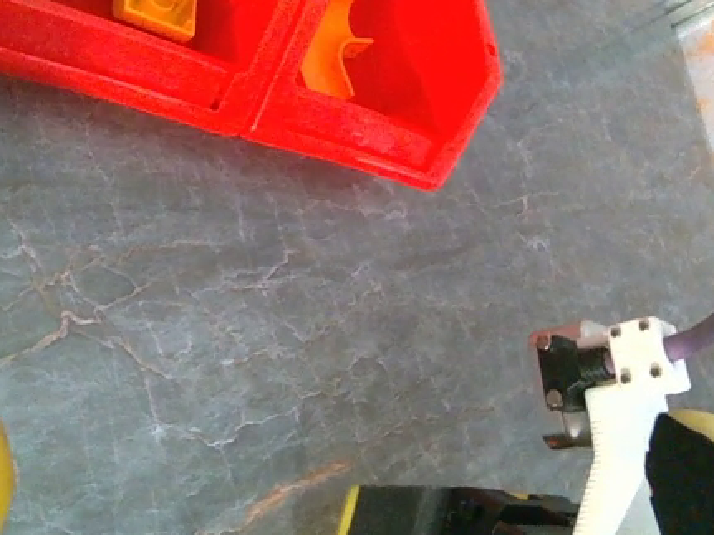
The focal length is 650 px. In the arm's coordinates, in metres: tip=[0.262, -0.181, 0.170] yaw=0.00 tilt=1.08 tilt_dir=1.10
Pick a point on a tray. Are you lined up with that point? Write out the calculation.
Tray: pixel (383, 131)
Where the gripper would land if lowered vertically: (9, 487)
Offset right in the picture ≈ 0.125 m
Offset up in the picture ≈ 0.157 m
Picture right, in the arm's axes = (cos(yaw), sin(yaw)) = (cos(0.00), sin(0.00)) = (1.000, 0.000)
Picture up, in the arm's axes = (-sin(yaw), cos(yaw)) = (0.000, 1.000)
Move = offset right × picture right + offset up × picture up = 0.125 × (1.000, 0.000) + 0.157 × (0.000, 1.000) = (0.125, 0.157) m
Target = tip + move = (0.262, -0.181) + (0.125, 0.157) = (0.387, -0.024) m
Length of the move = √(0.125² + 0.157²) = 0.201 m
Lined up (within 0.02 m)? 0.201 ≥ 0.02, so no
